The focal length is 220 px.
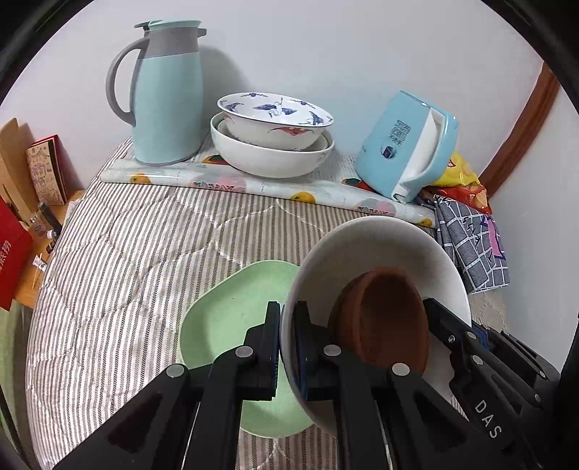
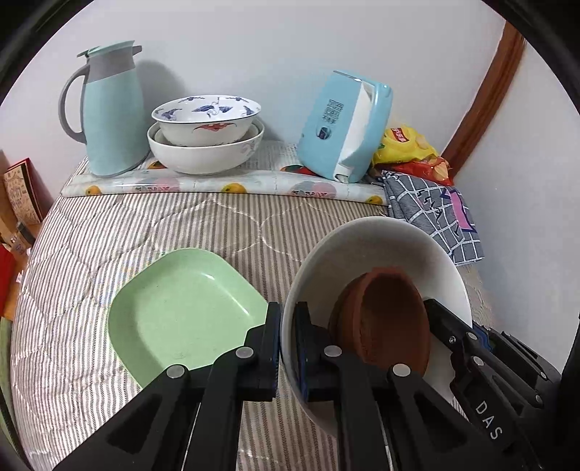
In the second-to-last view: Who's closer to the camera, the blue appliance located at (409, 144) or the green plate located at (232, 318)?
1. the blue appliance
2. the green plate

2

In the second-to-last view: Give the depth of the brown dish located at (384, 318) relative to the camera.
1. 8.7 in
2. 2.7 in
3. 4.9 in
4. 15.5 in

3

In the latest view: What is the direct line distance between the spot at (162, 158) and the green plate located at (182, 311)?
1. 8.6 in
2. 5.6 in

1

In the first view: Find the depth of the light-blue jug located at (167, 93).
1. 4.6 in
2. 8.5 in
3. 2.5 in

2

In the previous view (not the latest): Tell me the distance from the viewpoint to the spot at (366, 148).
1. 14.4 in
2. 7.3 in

1

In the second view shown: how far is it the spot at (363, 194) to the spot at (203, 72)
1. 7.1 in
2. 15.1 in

2

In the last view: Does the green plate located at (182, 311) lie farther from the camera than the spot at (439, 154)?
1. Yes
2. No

2

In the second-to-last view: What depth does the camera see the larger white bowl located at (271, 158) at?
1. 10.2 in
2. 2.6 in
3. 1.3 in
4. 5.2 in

1

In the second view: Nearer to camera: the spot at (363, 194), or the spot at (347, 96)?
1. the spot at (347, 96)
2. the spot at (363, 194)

1

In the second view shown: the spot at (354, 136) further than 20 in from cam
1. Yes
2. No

2

